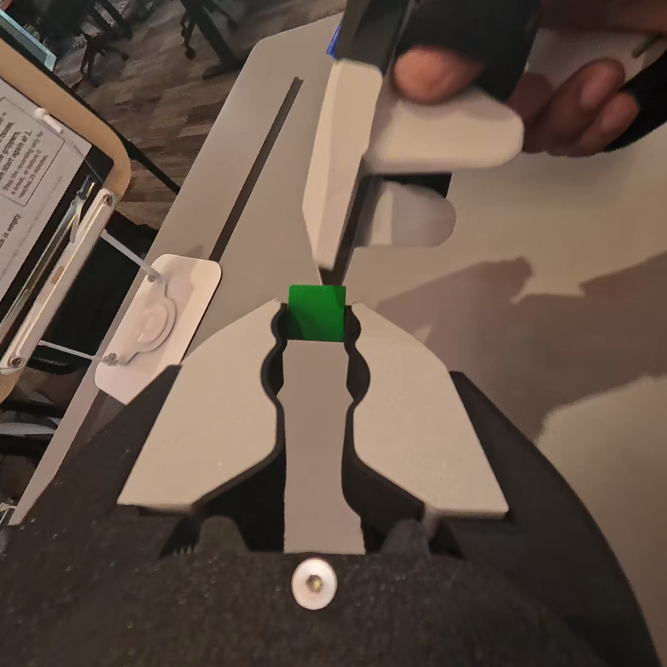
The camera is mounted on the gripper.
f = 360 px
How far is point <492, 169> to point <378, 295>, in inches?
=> Going straight from point <492, 169> to point <378, 295> covers 6.8 in.
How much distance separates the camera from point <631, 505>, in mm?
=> Relative to the camera, point <631, 505> sits at a depth of 242 mm.
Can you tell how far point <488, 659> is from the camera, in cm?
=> Point <488, 659> is at a depth of 4.4 cm.
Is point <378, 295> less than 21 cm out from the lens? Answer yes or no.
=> No
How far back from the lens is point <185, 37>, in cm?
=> Seen from the camera, point <185, 37> lies at a depth of 264.9 cm.
